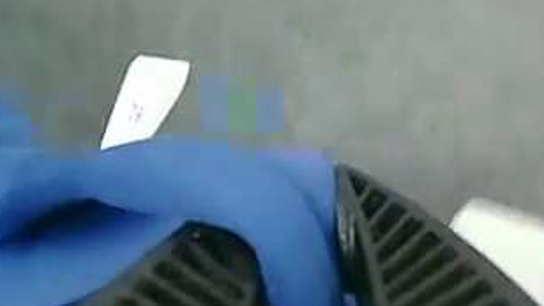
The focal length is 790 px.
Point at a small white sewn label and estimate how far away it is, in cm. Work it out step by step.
Pixel: (154, 82)
Opposite edges: (119, 95), (168, 114)
Span in pixels = sqrt((168 - 119)^2 + (114 - 95)^2) = 53 px
Actual span: about 2.5 cm
Distance = focal length * actual span / span in pixels = 790 * 2.5 / 53 = 37.3 cm
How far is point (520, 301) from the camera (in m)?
0.098
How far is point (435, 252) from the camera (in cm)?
10.8
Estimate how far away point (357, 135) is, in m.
0.400
